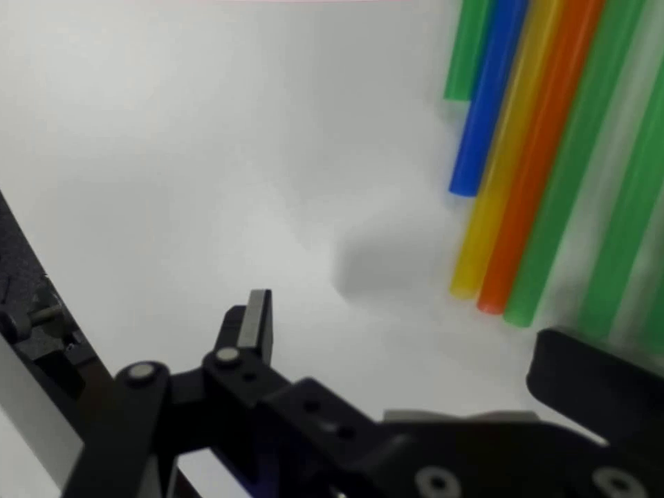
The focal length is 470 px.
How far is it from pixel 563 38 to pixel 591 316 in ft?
0.232

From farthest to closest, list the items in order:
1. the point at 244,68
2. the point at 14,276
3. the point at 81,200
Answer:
1. the point at 14,276
2. the point at 81,200
3. the point at 244,68

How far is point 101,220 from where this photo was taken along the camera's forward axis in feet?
0.729

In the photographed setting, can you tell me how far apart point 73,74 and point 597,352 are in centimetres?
22.7

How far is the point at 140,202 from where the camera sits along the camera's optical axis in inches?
8.11

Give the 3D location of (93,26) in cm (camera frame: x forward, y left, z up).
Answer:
(19.4, 10.0, 9.4)

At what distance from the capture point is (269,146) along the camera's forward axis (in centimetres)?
16.7

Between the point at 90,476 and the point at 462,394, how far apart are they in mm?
115

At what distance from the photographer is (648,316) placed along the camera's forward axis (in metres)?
0.124

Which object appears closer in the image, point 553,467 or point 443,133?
point 553,467

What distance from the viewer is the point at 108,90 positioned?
0.652 ft

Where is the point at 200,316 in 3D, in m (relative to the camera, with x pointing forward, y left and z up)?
(0.206, 0.058, -0.030)

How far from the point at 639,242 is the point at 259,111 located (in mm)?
120

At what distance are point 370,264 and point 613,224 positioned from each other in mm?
69

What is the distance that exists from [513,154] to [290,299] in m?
0.093

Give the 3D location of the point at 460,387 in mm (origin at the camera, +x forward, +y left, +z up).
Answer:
(156, -41, -45)

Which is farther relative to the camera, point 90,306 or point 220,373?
point 90,306

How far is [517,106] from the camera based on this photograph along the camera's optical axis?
126 mm

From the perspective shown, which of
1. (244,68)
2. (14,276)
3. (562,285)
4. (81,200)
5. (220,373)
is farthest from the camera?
(14,276)

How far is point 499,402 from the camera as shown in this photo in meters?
0.151

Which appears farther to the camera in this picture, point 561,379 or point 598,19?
point 561,379

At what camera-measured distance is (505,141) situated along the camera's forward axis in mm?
129

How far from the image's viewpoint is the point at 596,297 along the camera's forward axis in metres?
0.127
